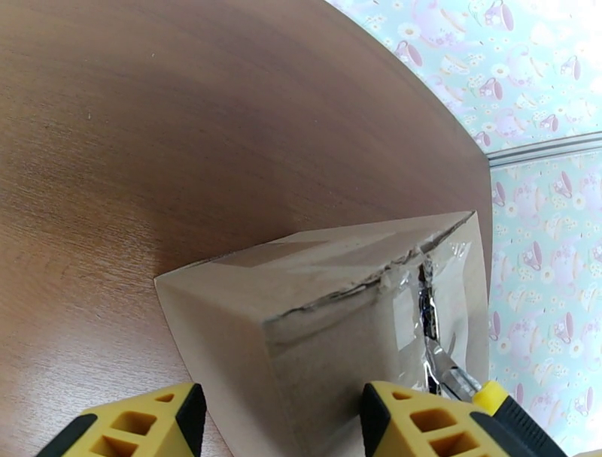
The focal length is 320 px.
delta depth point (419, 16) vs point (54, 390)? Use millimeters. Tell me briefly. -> The gap is 204 millimeters.
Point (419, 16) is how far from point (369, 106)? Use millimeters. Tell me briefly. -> Straight line: 204 millimeters.
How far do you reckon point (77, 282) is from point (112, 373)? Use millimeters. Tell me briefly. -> My estimate is 68 millimeters.
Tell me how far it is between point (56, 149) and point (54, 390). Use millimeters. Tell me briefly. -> 170 millimeters
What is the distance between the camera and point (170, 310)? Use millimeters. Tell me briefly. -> Close to 182 millimeters.
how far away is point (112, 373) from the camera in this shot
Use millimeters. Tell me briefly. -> Its depth is about 181 millimeters.
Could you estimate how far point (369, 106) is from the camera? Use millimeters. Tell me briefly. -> Estimated at 358 millimeters.
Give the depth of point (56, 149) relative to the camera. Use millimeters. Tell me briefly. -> It's roughly 169 millimeters from the lens.
